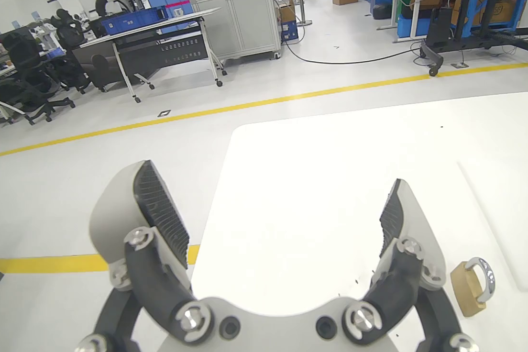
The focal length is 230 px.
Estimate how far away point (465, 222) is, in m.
0.28
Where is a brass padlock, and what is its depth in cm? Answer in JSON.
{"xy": [471, 298], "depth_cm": 20.6}
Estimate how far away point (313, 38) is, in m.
3.70
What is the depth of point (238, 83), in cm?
271.5
